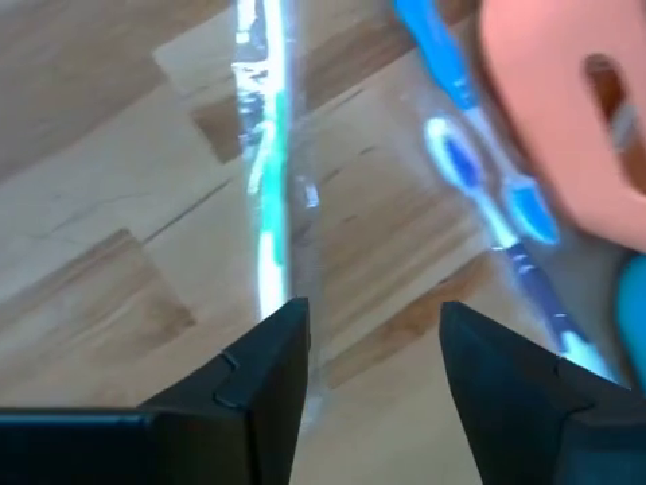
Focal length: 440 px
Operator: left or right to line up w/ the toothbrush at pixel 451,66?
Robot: right
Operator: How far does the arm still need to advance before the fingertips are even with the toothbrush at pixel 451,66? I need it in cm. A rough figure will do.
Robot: 9
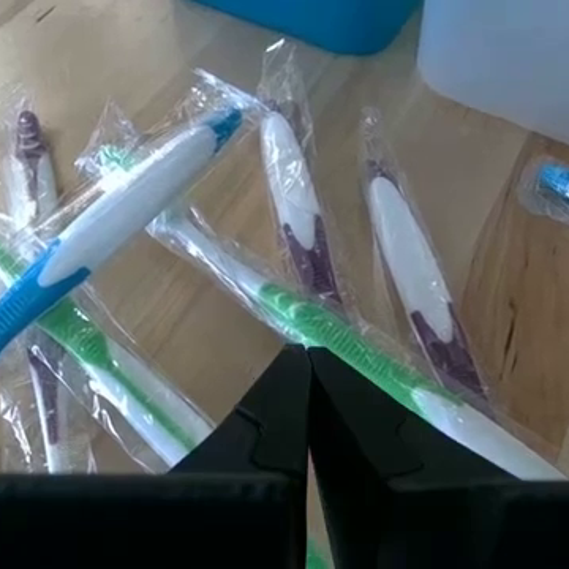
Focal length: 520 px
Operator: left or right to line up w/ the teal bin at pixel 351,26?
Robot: right
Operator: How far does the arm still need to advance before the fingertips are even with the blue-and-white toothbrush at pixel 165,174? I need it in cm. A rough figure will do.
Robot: 5
